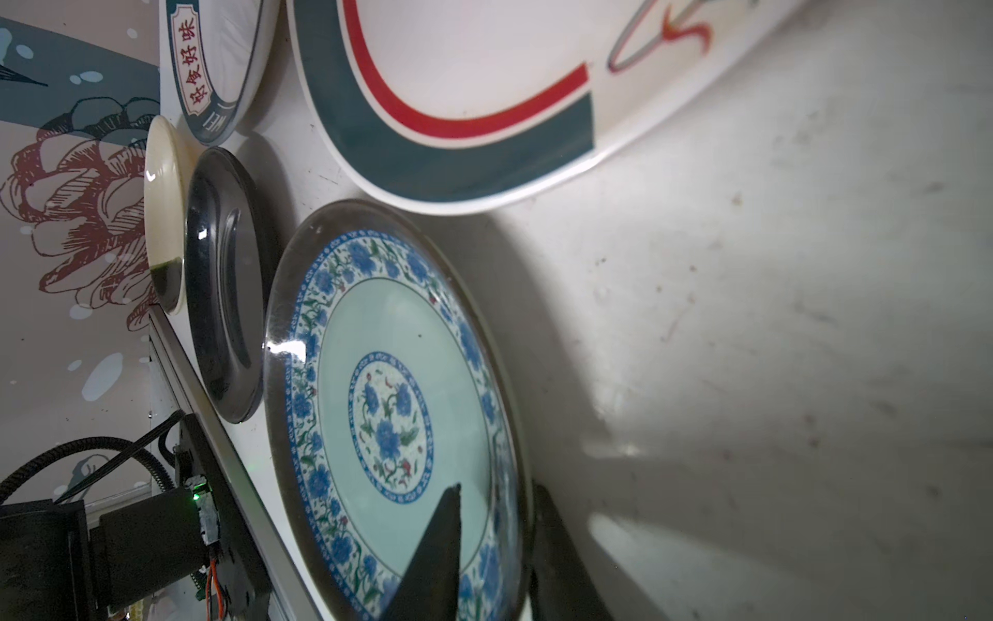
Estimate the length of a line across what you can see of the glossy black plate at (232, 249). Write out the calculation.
Real size ≈ 14.8 cm
Edge pixels: (225, 419), (235, 158)
Size in the image = sqrt((235 - 225)^2 + (419 - 158)^2) = 261 px
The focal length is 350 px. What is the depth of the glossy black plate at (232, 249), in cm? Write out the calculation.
Depth = focal length * real size / size in the image = 350 * 14.8 / 261 = 19.8 cm
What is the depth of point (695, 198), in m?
0.06
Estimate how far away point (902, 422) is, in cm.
5.2
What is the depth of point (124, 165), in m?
0.40
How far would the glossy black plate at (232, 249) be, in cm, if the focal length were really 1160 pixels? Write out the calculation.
Depth = focal length * real size / size in the image = 1160 * 14.8 / 261 = 65.8 cm
